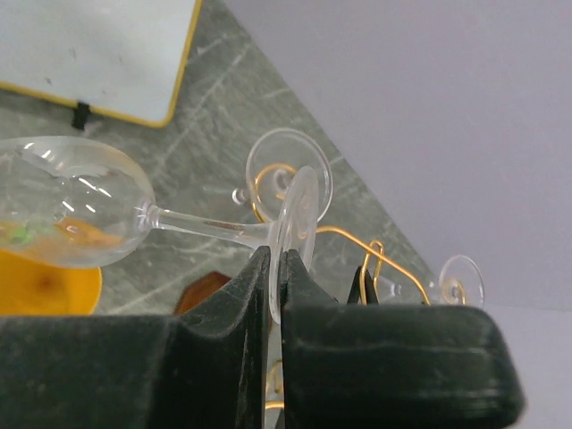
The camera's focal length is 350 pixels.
Depth reading at pixel <275, 179>? Reply in plain English.
Approximately 24.2 centimetres.
How far off is pixel <21, 323> from pixel <357, 65>? Reply in plain English.
About 51.6 centimetres.
Tell me the distance between pixel <281, 171> and pixel <527, 290>. Reply in plain English.
roughly 54.6 centimetres
